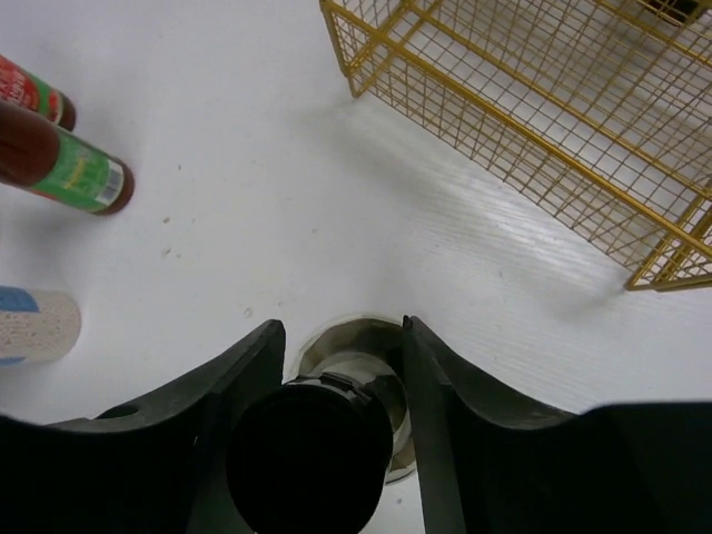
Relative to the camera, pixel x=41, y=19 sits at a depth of forty-one centimetres.
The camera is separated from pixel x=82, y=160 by thirty-two centimetres.
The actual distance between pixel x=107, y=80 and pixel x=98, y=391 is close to twenty-seven centimetres.
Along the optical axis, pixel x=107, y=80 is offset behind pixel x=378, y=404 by twenty-nine centimetres.
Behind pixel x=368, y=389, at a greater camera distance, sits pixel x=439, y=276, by twenty-two centimetres.
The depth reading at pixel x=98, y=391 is thirty-five centimetres.
